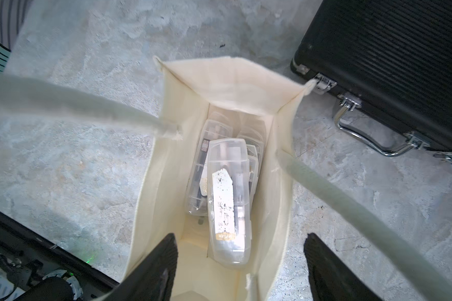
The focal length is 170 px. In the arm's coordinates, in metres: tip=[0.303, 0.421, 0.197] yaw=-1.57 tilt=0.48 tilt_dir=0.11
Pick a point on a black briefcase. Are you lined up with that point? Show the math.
Black briefcase: pixel (388, 51)
Where the gripper would land: (242, 194)
Gap right in the picture ~ 0.180 m
Gap up in the picture ~ 0.164 m
Picture right, in the arm's axes = (cos(yaw), sin(yaw)) = (cos(-1.57), sin(-1.57)) = (0.001, -1.000)
Picture up, in the arm's axes = (-sin(yaw), cos(yaw)) = (1.000, 0.001)
Move = gap right * picture right + gap up * picture up = 0.180 * (0.001, -1.000) + 0.164 * (1.000, 0.001) = (0.164, -0.180) m
New position = tip + move = (0.303, 0.421) + (0.164, -0.180) = (0.467, 0.241) m
Length of the move = sqrt(0.164**2 + (-0.180)**2) = 0.244 m
Lined up (within 0.02 m)? 0.244 >= 0.02, so no
